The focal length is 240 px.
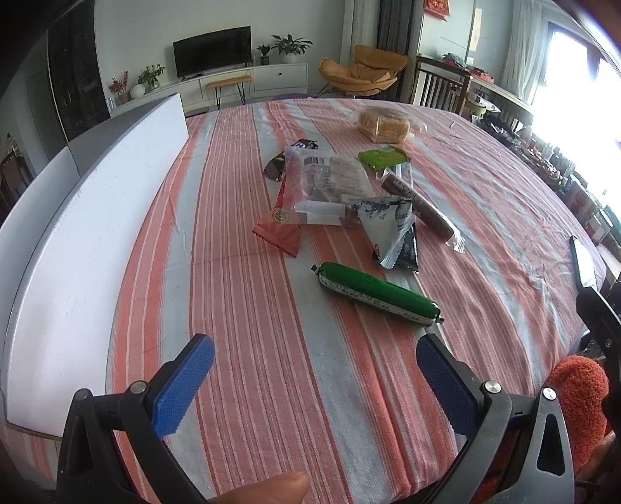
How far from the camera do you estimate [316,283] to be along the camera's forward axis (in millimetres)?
193

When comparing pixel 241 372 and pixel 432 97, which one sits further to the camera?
pixel 432 97

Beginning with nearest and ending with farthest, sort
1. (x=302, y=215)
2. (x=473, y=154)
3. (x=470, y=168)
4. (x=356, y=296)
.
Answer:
(x=356, y=296)
(x=302, y=215)
(x=470, y=168)
(x=473, y=154)

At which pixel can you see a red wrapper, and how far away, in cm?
(285, 213), 20.3 cm

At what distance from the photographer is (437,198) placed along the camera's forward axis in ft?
0.903

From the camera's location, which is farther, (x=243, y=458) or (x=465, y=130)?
(x=465, y=130)

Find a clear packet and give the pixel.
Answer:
[333,185]

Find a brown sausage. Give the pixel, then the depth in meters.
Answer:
(418, 205), 0.227 meters

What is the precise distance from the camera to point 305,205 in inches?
8.03

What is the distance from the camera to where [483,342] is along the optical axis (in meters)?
0.161

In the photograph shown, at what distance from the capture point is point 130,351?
145 millimetres

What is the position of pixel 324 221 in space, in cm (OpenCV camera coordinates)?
(0.9, -3.8, 20.2)

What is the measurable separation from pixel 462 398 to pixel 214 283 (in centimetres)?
18.8

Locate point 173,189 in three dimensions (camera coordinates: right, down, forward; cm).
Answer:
(-18.7, -10.3, 26.7)

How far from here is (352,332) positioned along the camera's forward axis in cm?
16.9

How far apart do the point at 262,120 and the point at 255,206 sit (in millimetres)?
285

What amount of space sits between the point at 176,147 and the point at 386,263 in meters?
0.364

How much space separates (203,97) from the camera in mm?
1900

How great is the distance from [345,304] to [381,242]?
0.188 feet

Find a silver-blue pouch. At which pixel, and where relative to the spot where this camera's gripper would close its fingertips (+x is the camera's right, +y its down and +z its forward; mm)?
(388,228), offset (58, -65, 48)

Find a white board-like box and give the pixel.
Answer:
[96, 233]

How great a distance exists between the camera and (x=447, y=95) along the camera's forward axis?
1.458m

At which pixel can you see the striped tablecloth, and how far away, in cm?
[252, 349], 15.8 cm
